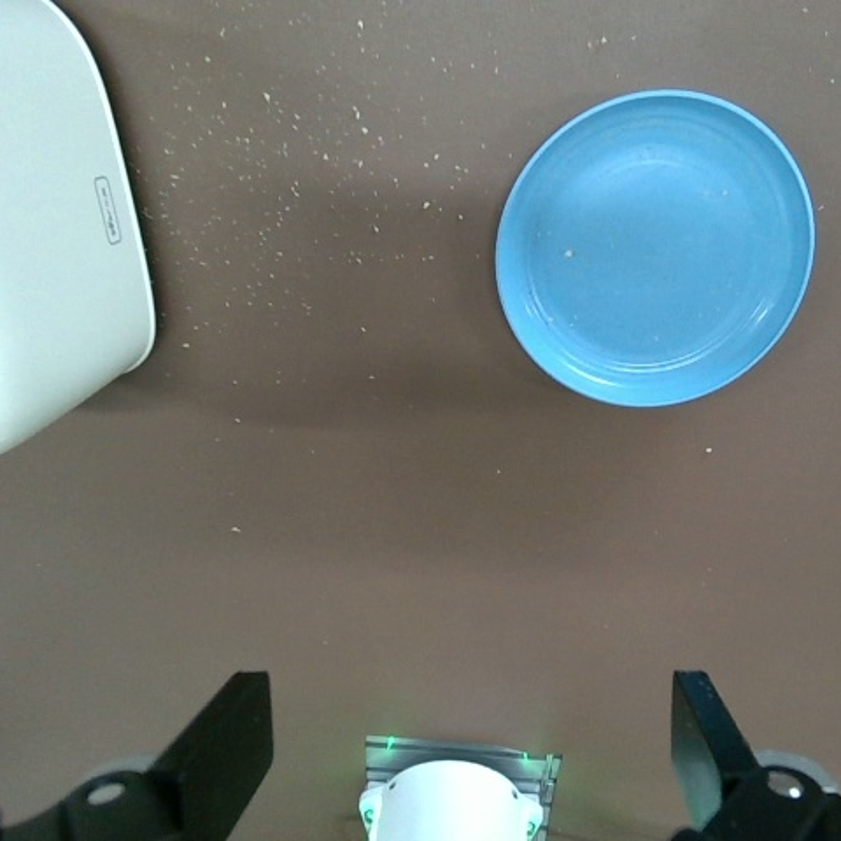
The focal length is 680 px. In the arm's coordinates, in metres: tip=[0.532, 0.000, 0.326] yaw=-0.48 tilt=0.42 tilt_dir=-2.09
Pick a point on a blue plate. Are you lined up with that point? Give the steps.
Blue plate: pixel (657, 237)
Going straight down, the gripper lands at: (506, 290)
Gap right in the picture ≈ 0.098 m
Gap up in the picture ≈ 0.028 m
Picture right, in the arm's axes = (cos(yaw), sin(yaw)) = (cos(-0.48), sin(-0.48)) = (0.887, -0.462)
Picture up, in the arm's axes = (-sin(yaw), cos(yaw)) = (0.462, 0.887)
Move = gap right × picture right + gap up × picture up = 0.098 × (0.887, -0.462) + 0.028 × (0.462, 0.887) = (0.100, -0.020) m
Goal = tip + move = (0.532, 0.000) + (0.100, -0.020) = (0.632, -0.020) m
Length of the move = √(0.100² + (-0.020)²) = 0.102 m
Lined up (within 0.02 m)? 0.102 ≥ 0.02, so no
